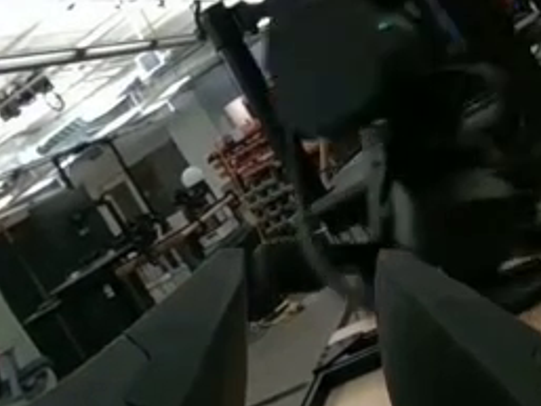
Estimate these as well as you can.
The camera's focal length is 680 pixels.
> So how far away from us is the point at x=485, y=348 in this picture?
0.07 m.
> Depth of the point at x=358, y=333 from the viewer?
0.93 m.
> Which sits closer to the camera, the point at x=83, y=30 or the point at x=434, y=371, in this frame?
The point at x=434, y=371.
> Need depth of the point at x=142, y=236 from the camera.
4.95 m.
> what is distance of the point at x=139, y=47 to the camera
5.31 m.
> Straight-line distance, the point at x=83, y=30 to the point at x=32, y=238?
1.59 m.
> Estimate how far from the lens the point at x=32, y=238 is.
4.78 m.
